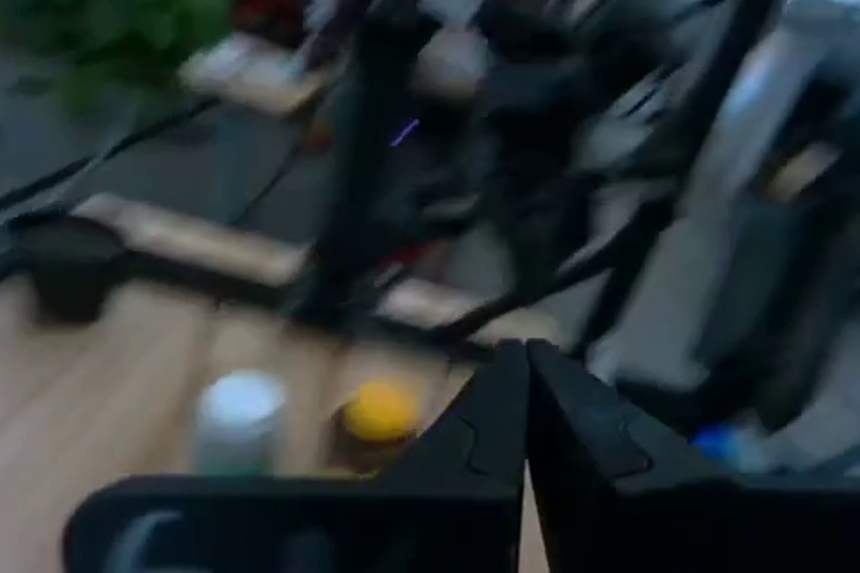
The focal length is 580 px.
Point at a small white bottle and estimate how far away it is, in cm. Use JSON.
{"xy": [243, 406], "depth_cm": 39.8}
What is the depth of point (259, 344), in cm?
70.3
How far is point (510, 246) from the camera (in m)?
0.380
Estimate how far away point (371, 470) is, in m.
0.415
